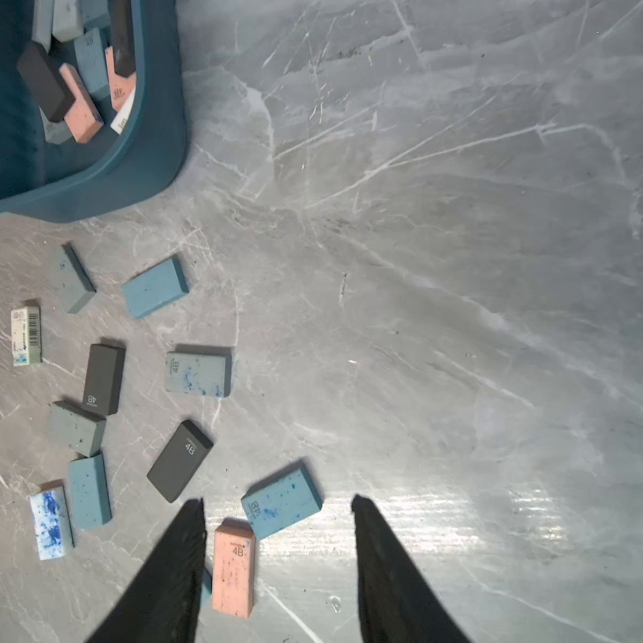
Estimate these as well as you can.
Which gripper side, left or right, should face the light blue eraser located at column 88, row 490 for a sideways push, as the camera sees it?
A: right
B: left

B

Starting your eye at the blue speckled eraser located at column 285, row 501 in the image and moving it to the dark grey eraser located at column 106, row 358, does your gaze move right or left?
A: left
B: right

A

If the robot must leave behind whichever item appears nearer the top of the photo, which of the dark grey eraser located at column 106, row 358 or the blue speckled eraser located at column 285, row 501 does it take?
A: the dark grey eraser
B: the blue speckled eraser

B

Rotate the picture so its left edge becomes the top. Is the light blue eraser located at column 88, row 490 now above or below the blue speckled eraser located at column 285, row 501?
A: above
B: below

A

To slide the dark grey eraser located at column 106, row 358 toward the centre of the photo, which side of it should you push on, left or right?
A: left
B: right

A

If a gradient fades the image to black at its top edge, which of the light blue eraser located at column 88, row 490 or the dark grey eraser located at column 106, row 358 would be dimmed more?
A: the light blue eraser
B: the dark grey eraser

B

